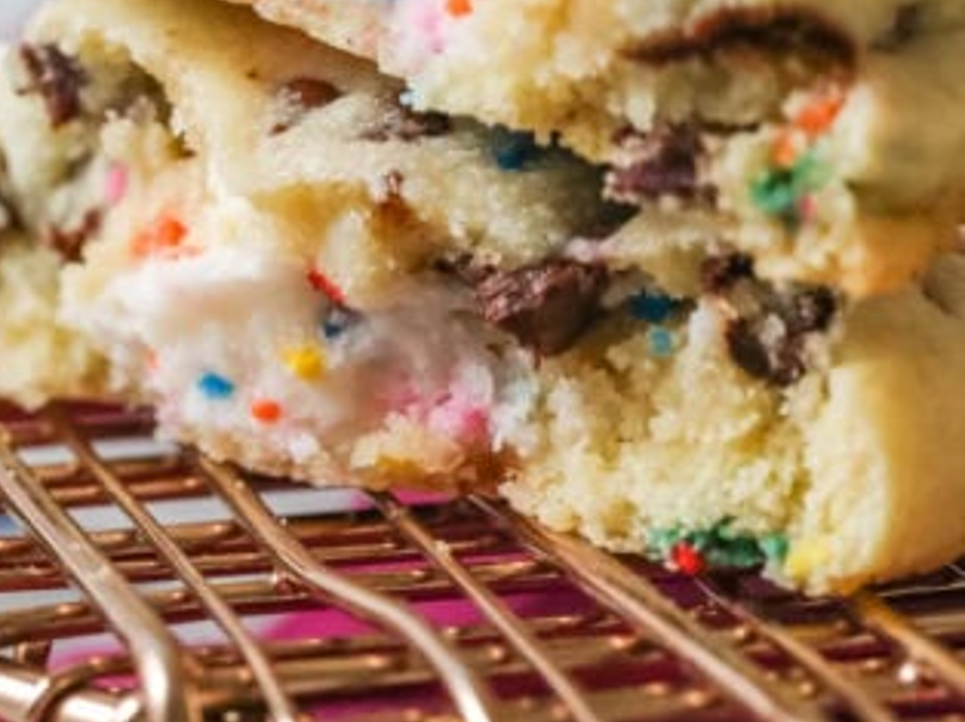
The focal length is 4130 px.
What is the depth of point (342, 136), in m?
0.277
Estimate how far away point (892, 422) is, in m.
0.262
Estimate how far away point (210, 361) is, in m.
0.287
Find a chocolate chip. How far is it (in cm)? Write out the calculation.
Pixel: (748, 35)
Edges: (625, 50), (843, 32)
Size in the image = √((843 − 625)² + (50 − 32)²) = 219 px
Real size ≈ 1.3 cm
Distance from the camera = focal length × real size ÷ size in the image = 4130 × 1.3 ÷ 219 = 24.5 cm
